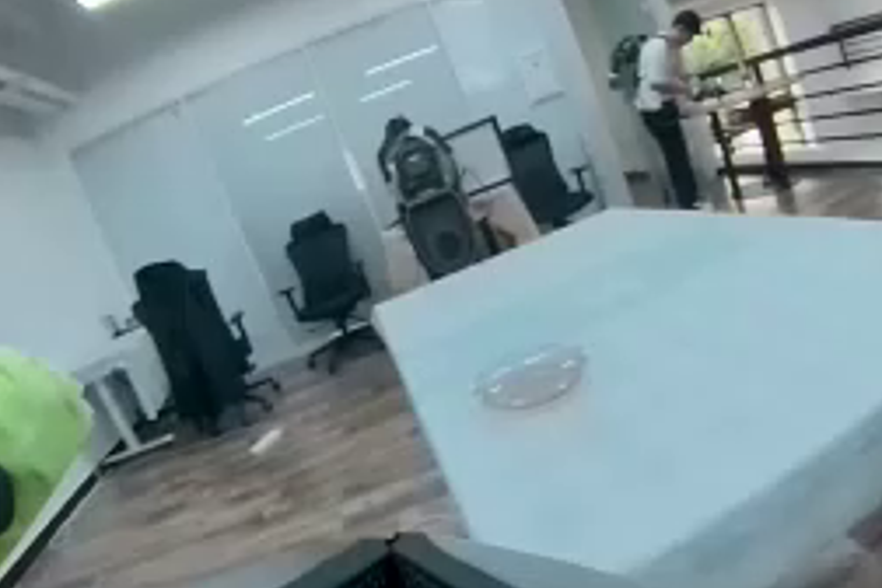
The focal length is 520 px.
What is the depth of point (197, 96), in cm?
406.1
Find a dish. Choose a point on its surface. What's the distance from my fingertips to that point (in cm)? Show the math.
Where the fingertips would meet: at (371, 519), depth ≈ 10.7 cm
Dish: at (526, 383), depth ≈ 69.5 cm
Forward = object depth − fingertip depth = 69.5 − 10.7 = 58.8 cm
Right of the fingertips ≈ 17.4 cm
Down from the fingertips ≈ 9.8 cm
Distance = √(forward² + right² + down²) = √(58.8² + 17.4² + 9.8²) = 62.1 cm
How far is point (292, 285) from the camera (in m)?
4.30
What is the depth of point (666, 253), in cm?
96.2
